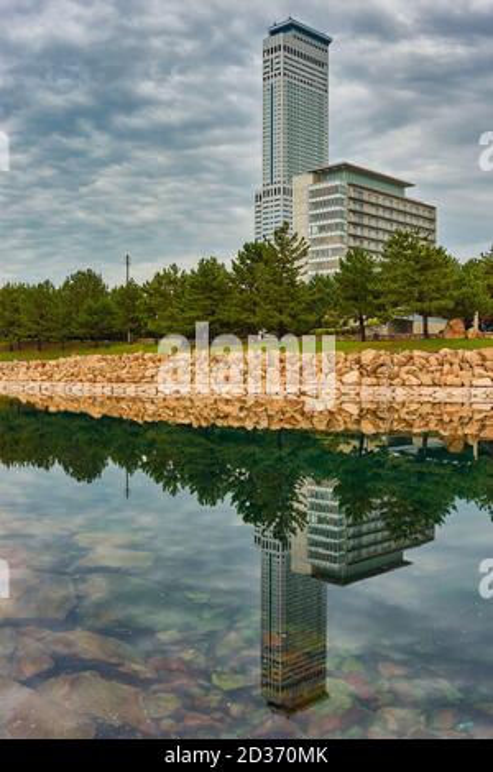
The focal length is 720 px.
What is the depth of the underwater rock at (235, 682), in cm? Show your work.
Endpoints: (211, 681), (254, 683)
True size: about 30.2 cm
Size in pixels = sqrt((254 - 211)^2 + (683 - 681)^2) = 43 px
Distance from the camera = focal length * true size / size in pixels = 720 * 30.2 / 43 = 505.7 cm
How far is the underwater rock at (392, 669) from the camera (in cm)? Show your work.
Endpoints: (377, 671), (406, 668)
True size: about 20.7 cm
Size in pixels = sqrt((406 - 377)^2 + (671 - 668)^2) = 29 px
Distance from the camera = focal length * true size / size in pixels = 720 * 20.7 / 29 = 513.9 cm
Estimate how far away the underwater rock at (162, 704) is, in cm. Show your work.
Endpoints: (144, 704), (181, 704)
True size: about 24.1 cm
Size in pixels = 181 - 144 = 37 px
Distance from the camera = focal length * true size / size in pixels = 720 * 24.1 / 37 = 469.0 cm
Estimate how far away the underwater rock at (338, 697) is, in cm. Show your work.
Endpoints: (337, 677), (337, 713)
True size: about 24.0 cm
Size in pixels = 713 - 677 = 36 px
Distance from the camera = focal length * true size / size in pixels = 720 * 24.0 / 36 = 480.0 cm
